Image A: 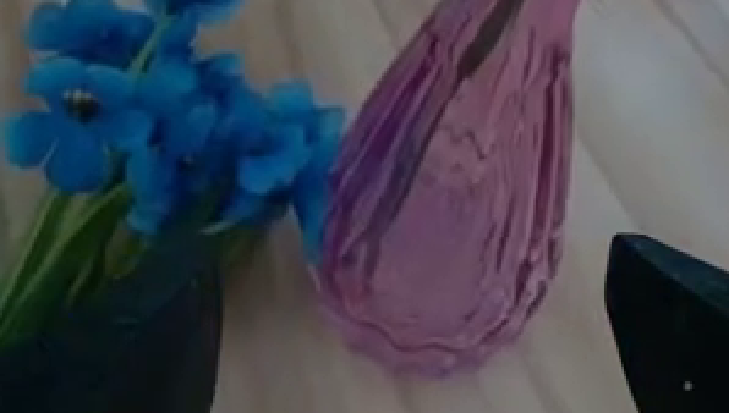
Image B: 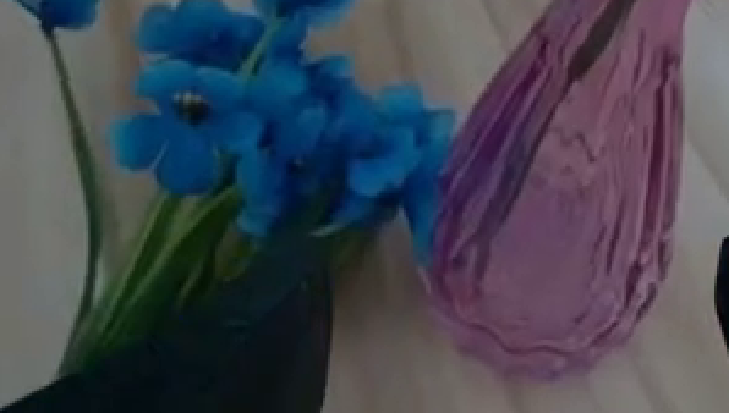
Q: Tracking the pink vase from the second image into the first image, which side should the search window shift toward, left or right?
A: left
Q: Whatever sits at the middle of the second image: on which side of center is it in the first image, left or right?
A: left
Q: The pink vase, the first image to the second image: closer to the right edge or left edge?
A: right edge
